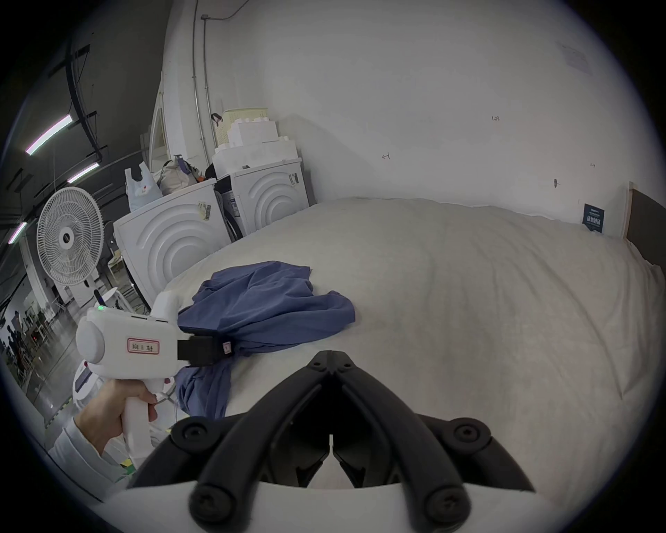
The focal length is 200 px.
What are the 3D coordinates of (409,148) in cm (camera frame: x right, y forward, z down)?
(42.2, 90.9, -65.1)

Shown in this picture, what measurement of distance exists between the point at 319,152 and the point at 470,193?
1030mm

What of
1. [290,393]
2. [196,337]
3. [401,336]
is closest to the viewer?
[290,393]

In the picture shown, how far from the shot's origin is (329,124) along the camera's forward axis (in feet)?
3.634

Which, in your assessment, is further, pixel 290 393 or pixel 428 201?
pixel 428 201

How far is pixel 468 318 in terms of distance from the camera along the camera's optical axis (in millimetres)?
258

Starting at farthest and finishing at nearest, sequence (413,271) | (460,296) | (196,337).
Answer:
(413,271), (460,296), (196,337)

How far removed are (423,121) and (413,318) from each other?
104.2cm

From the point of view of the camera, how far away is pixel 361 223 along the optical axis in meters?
0.718

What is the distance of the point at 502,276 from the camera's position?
12.19 inches

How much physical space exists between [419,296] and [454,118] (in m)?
0.980

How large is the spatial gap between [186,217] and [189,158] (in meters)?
1.099

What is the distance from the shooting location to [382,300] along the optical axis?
0.342m

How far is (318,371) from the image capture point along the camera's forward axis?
84 millimetres

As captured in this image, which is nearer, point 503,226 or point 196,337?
point 196,337

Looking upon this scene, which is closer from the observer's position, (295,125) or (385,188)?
(385,188)

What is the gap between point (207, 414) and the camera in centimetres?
18.0

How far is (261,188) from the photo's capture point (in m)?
1.058

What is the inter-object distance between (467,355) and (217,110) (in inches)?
94.67

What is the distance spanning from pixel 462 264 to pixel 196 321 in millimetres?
619

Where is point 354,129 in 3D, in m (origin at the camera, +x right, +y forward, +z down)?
(0.134, 1.034, -0.859)

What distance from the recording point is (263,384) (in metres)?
0.232

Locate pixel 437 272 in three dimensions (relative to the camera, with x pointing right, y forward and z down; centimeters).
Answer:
(21.7, 37.5, 1.2)
